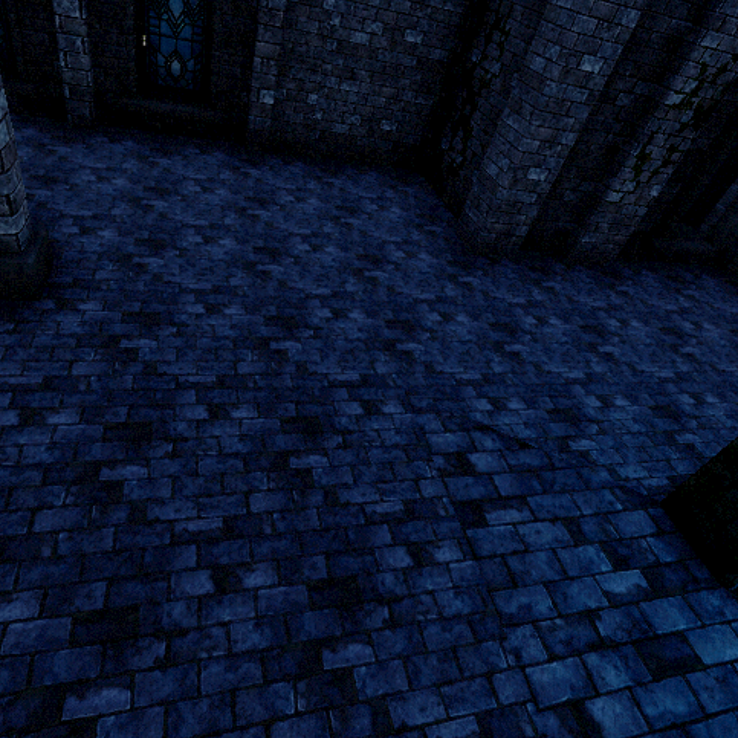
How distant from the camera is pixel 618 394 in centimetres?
625

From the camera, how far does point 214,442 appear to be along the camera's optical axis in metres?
4.22

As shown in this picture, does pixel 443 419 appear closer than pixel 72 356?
No

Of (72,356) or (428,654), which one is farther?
(72,356)

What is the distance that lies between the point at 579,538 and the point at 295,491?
8.42 feet

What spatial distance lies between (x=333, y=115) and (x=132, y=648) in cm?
879

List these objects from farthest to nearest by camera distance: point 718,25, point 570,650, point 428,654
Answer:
point 718,25, point 570,650, point 428,654

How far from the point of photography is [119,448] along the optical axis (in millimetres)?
3933

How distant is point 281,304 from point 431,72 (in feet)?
19.9

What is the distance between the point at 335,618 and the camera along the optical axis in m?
3.52

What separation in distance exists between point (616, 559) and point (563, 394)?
77.3 inches

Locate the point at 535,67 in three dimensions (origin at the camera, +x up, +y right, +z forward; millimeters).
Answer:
(4097, 2236, 6487)

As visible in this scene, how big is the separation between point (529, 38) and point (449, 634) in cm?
773

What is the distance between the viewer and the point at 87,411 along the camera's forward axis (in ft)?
13.4

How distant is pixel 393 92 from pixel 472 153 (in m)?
2.03

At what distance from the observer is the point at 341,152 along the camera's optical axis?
9444 mm

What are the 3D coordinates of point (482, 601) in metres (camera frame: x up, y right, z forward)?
(-1.73, 0.83, 3.91)

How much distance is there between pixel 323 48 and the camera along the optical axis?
801 cm

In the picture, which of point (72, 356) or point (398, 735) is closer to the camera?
point (398, 735)

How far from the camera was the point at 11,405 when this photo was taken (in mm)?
3921

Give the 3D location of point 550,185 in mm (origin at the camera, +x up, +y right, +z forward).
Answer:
(2814, 2734, 7435)

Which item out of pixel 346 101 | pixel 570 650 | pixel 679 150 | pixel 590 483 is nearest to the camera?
pixel 570 650

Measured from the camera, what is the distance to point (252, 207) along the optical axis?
733 centimetres
